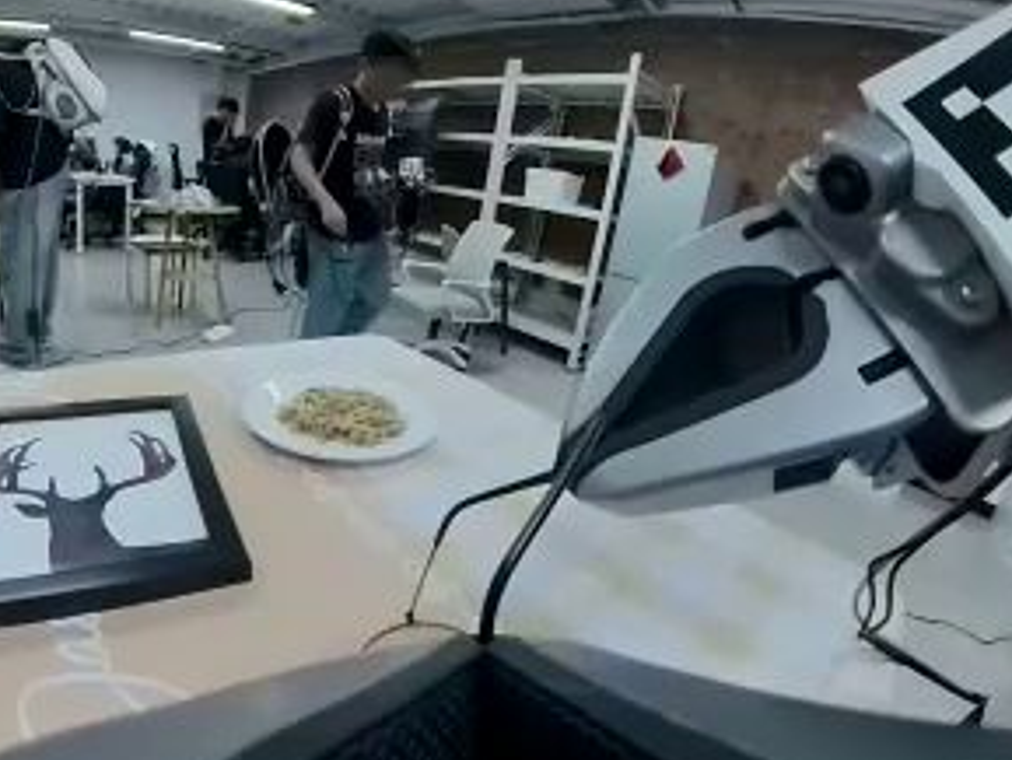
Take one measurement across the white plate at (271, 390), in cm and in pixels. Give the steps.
True span ≈ 15.0 cm
Edges: (243, 418), (432, 418)
Span in pixels = 432 − 243 = 189 px
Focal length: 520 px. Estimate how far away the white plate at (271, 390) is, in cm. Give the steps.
Depth = focal length × true span / span in pixels = 520 × 15.0 / 189 = 41.3 cm
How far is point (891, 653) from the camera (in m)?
0.242
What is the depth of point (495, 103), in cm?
402.4
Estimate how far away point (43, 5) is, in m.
3.840
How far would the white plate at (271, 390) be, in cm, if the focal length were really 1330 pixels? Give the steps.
Depth = focal length × true span / span in pixels = 1330 × 15.0 / 189 = 105.6 cm
